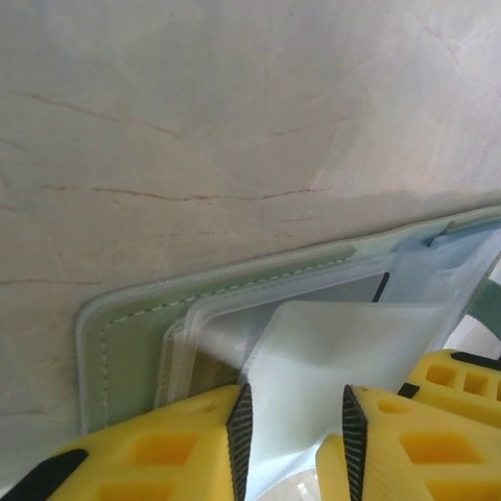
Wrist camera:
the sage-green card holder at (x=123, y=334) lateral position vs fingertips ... 29 millimetres left
